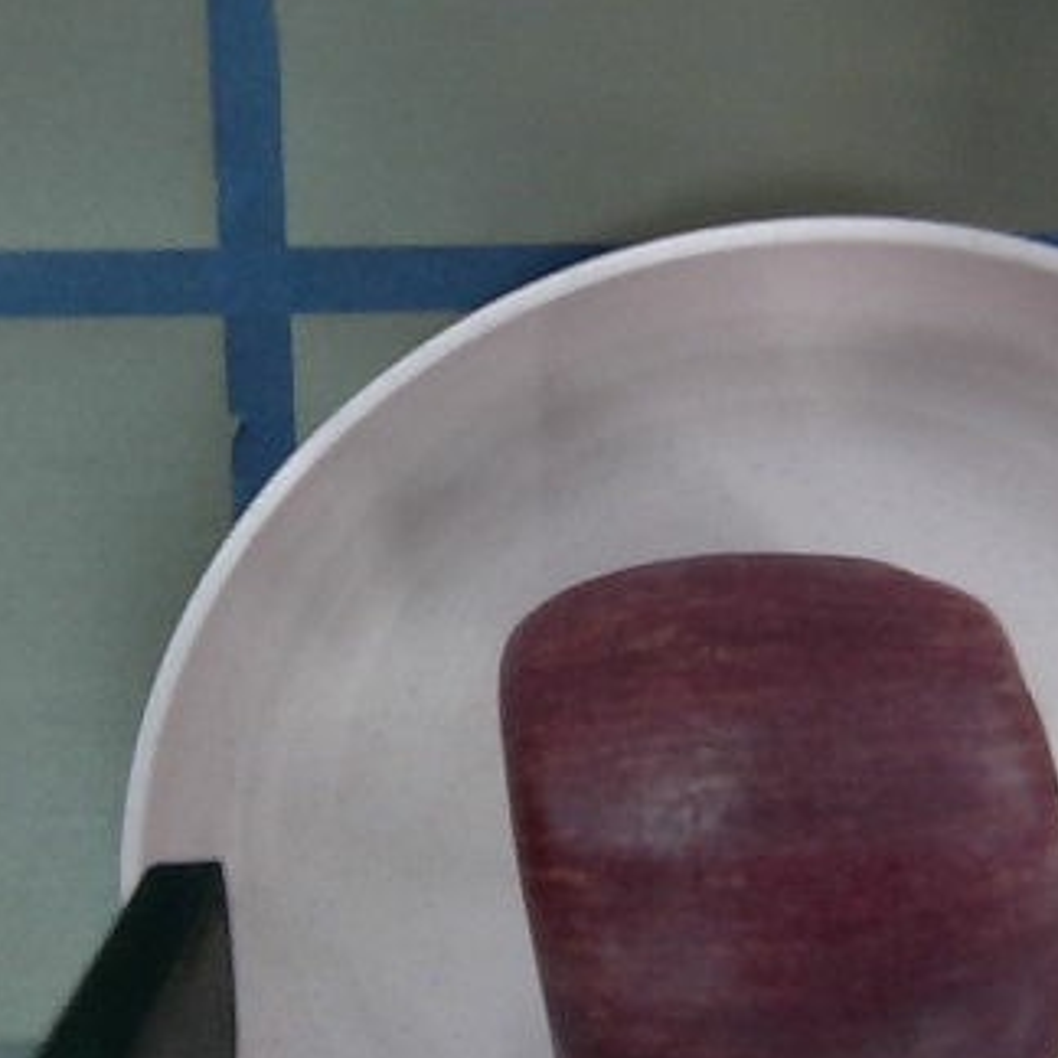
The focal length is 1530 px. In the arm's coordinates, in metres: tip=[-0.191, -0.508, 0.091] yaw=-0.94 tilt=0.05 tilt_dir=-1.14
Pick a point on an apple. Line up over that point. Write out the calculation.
Apple: pixel (785, 902)
Going straight down, the gripper lands at: (682, 894)
Error right in the picture ≈ 0.011 m
Error up in the picture ≈ 0.000 m
Picture right, in the arm's axes = (cos(yaw), sin(yaw)) = (cos(-0.94), sin(-0.94)) = (0.590, -0.808)
Picture up, in the arm's axes = (-sin(yaw), cos(yaw)) = (0.808, 0.590)
Move = error right * picture right + error up * picture up = 0.011 * (0.590, -0.808) + 0.000 * (0.808, 0.590) = (0.006, -0.009) m
Target = tip + move = (-0.191, -0.508) + (0.006, -0.009) = (-0.185, -0.517) m
Distance to move = sqrt(0.006^2 + (-0.009)^2) = 0.011 m
Lined up already (within 0.02 m)? 0.011 < 0.02, so yes
